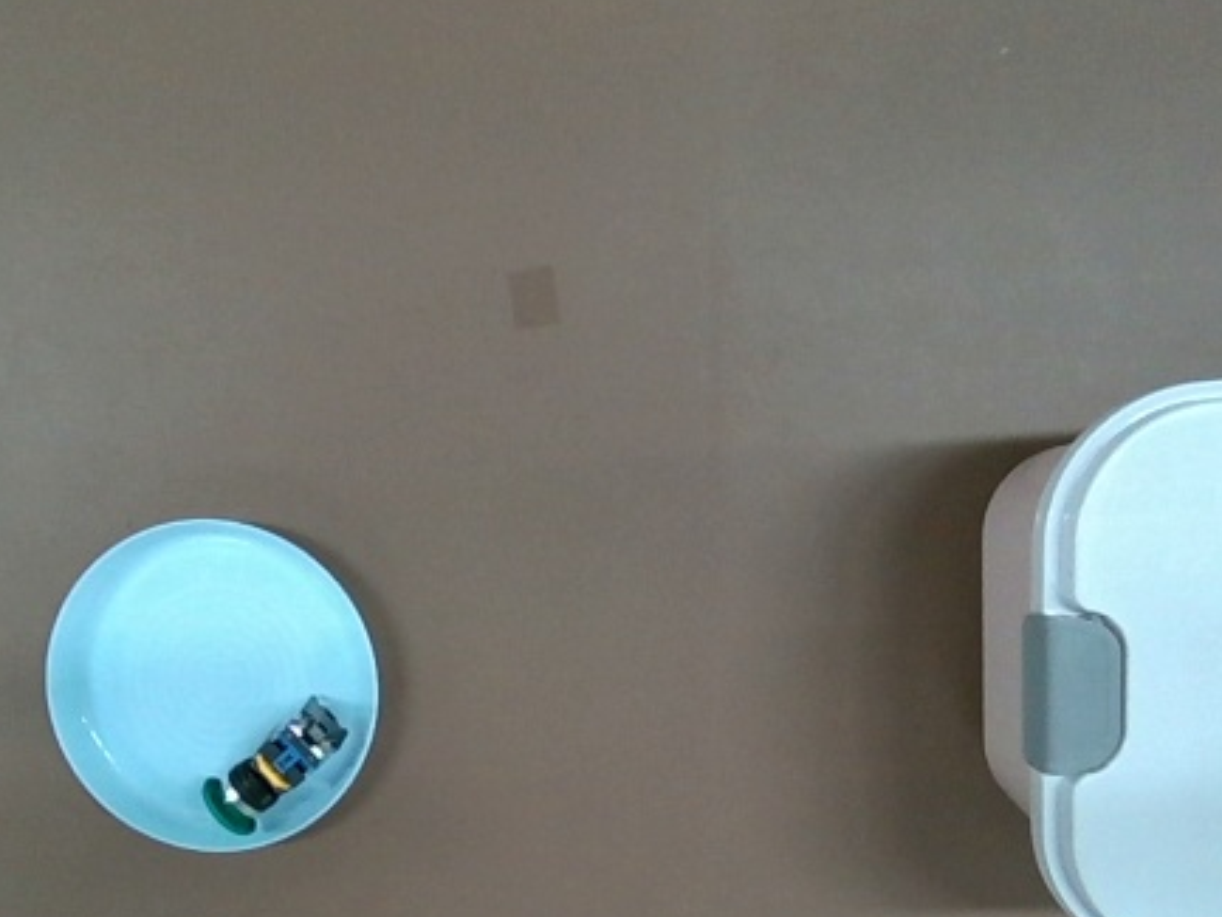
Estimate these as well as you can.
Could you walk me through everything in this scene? A round, light blue plate sits at the lower left of a plain brown surface, holding a small device with a green cap, a black ring, a yellow band and blue and grey parts. At the right edge is part of a white container with a lid and a grey latch. A small, slightly darker square patch marks the surface near the middle.
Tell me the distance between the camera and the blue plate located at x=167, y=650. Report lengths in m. The distance from the camera to the blue plate located at x=167, y=650 is 0.612 m.
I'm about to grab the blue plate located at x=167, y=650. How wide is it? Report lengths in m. To fit around the blue plate located at x=167, y=650, the fingers should spread 0.187 m.
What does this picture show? It shows a brown surface from above with a light blue plate holding a small green-capped device, and a white lidded container partly in view on the right.
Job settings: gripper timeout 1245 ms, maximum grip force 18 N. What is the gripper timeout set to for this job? 1245 ms
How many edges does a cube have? A cube has 12 edges.
